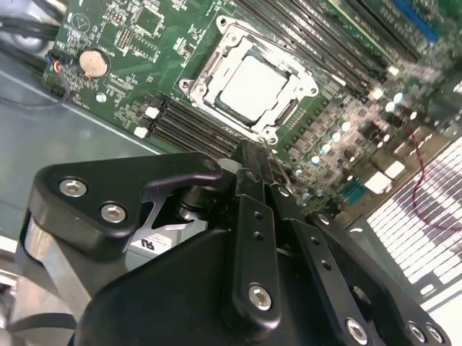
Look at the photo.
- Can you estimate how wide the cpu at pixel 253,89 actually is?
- 4.3 centimeters
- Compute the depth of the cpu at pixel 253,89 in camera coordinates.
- 23.5 centimeters
